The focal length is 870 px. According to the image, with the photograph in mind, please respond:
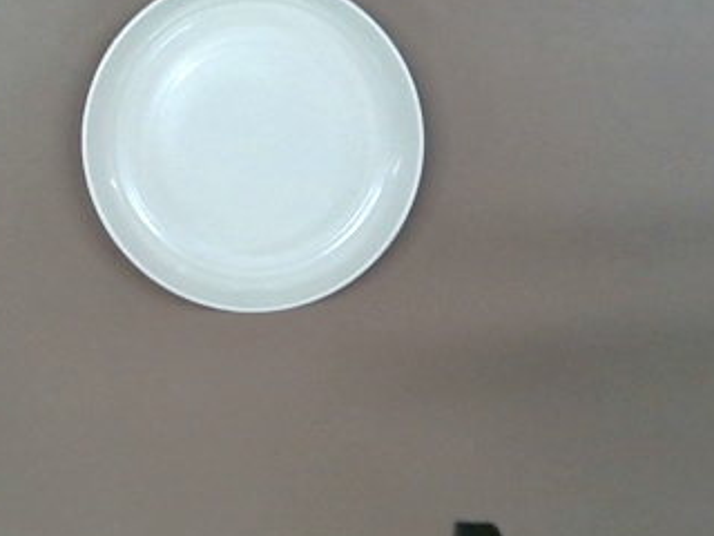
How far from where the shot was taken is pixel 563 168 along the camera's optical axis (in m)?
0.541

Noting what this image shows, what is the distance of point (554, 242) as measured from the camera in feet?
1.807

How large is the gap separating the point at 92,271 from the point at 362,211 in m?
0.171

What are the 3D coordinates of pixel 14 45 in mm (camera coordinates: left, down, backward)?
(203, -132, -489)

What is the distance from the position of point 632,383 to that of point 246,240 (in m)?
0.264

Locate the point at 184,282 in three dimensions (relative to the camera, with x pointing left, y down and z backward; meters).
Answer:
(0.105, 0.009, -0.514)

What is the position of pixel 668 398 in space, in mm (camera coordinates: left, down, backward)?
(-198, 83, -583)

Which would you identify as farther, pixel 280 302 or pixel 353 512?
pixel 353 512

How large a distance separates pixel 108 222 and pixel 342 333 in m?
0.162

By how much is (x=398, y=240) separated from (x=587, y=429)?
0.178 m

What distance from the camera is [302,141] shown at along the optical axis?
515 mm

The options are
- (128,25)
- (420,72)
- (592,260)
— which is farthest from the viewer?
(592,260)

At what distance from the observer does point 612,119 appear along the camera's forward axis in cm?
53.7

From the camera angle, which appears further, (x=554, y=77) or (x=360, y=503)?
(x=360, y=503)

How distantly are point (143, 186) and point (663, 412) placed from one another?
36.2 centimetres

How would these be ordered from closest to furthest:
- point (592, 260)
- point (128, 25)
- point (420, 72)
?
point (128, 25), point (420, 72), point (592, 260)

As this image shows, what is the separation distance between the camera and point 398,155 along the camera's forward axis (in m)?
0.511

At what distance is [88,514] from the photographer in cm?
56.2

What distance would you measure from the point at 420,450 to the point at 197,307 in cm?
17.2

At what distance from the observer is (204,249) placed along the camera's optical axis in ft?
1.714

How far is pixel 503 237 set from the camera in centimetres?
54.7

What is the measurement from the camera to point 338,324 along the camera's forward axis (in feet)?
1.801

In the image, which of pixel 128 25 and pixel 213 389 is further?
pixel 213 389
